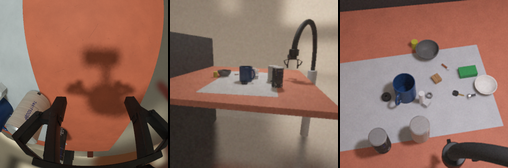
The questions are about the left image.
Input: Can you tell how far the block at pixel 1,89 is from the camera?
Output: 18.2 centimetres
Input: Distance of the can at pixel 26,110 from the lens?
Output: 14.5 centimetres
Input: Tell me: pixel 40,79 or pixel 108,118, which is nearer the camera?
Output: pixel 40,79
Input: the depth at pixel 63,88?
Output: 19.3 centimetres
